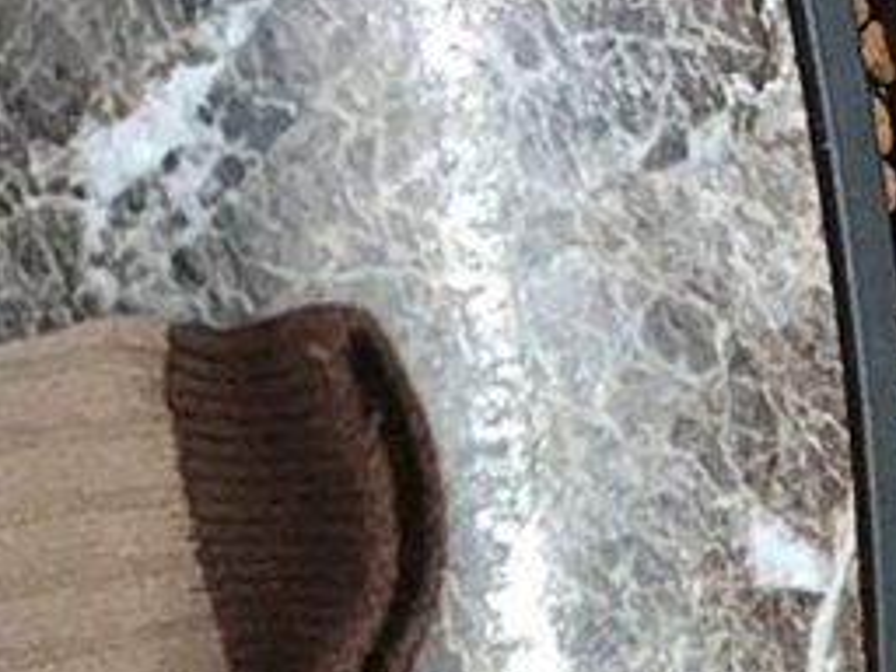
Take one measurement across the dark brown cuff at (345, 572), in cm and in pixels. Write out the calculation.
Actual size ≈ 2.5 cm
Endpoints: (211, 601), (441, 553)
Size in pixels = √((441 − 211)² + (601 − 553)²) = 235 px
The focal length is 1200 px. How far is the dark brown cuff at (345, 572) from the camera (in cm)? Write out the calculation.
Distance = focal length × actual size / size in pixels = 1200 × 2.5 / 235 = 12.8 cm
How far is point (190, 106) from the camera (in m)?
0.131
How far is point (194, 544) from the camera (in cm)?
12.4
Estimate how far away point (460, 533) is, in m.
0.133
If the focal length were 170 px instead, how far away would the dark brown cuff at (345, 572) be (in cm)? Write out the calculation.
Distance = focal length × actual size / size in pixels = 170 × 2.5 / 235 = 1.8 cm
